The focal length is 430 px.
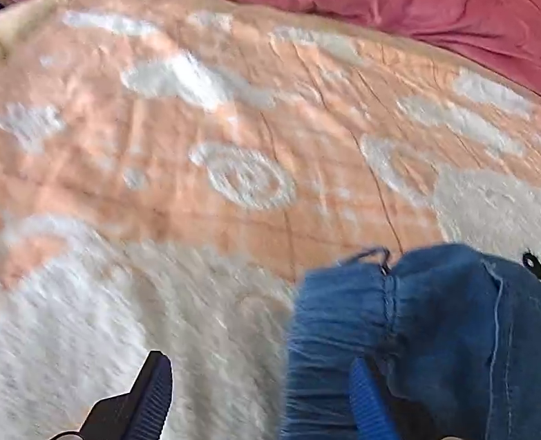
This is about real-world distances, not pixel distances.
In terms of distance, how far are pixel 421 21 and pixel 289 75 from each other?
48.7cm

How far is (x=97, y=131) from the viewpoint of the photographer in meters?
0.294

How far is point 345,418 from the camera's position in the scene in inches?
5.32

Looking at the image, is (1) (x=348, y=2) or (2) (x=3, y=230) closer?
(2) (x=3, y=230)

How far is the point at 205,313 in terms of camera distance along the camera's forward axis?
0.636ft

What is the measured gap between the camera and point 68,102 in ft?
1.036

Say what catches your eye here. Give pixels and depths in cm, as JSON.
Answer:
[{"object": "orange-and-white fleece bear-pattern blanket", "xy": [99, 246], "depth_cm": 21.2}, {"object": "bed", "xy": [127, 191], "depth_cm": 25.8}]

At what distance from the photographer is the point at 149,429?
0.088 m

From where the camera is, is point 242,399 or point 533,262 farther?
point 533,262

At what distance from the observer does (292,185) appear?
0.966 feet

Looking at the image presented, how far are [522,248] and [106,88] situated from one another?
0.381m

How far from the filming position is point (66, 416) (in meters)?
0.143

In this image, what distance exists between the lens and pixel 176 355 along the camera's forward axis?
17.2 centimetres

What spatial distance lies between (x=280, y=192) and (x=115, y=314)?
0.475 feet

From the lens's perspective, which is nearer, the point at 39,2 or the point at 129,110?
the point at 129,110

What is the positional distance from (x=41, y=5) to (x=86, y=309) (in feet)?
1.861

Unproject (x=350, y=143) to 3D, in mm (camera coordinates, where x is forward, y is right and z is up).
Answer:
(349, 67, 65)

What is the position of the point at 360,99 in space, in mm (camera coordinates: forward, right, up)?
(439, 97, 130)
